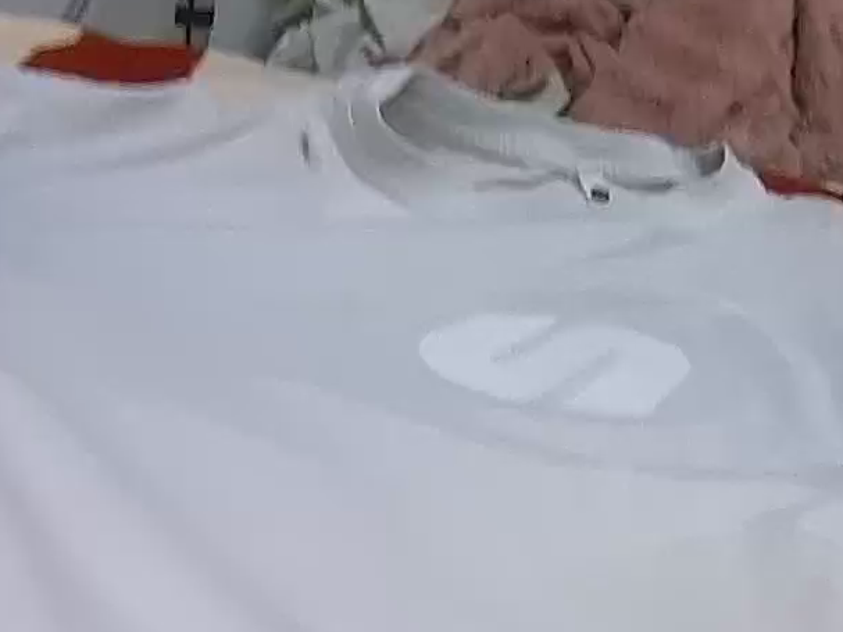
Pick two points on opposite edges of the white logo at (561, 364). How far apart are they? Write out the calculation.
True span ≈ 9.5 cm
Edges: (420, 343), (681, 383)
Span in the image = √((681 - 420)² + (383 - 343)²) = 264 px
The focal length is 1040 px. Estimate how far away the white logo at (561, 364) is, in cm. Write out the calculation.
Distance from the camera = focal length × true span / span in the image = 1040 × 9.5 / 264 = 37.4 cm
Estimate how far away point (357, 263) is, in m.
0.389
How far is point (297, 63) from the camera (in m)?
1.237
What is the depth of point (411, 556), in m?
0.274
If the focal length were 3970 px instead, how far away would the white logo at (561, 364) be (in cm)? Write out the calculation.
Distance from the camera = focal length × true span / span in the image = 3970 × 9.5 / 264 = 142.9 cm
